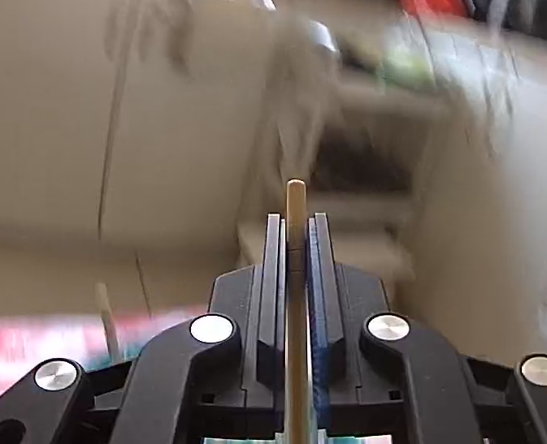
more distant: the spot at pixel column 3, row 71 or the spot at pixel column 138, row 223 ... the spot at pixel column 138, row 223
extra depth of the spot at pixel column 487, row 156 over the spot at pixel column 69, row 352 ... 25 inches
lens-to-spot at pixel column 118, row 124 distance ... 43 inches
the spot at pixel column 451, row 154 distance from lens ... 45 inches
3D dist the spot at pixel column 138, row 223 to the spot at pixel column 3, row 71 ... 20 inches
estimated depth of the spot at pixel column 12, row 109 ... 39 inches
